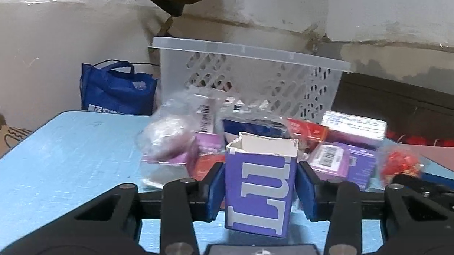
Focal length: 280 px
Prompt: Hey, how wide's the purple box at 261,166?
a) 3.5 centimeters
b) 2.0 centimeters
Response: a)

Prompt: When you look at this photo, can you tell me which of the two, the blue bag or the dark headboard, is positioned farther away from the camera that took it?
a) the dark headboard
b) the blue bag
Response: a)

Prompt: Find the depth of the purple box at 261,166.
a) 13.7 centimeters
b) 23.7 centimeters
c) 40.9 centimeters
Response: a)

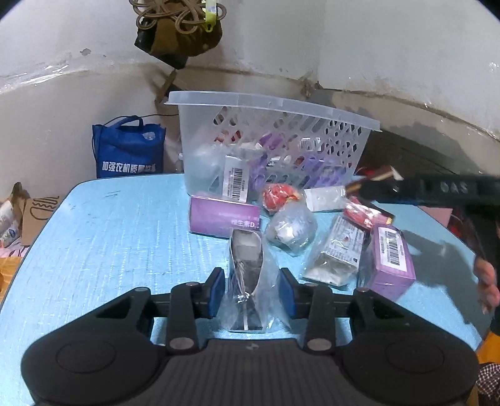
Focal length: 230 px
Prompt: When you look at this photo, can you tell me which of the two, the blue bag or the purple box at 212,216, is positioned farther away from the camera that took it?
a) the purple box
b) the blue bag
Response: b)

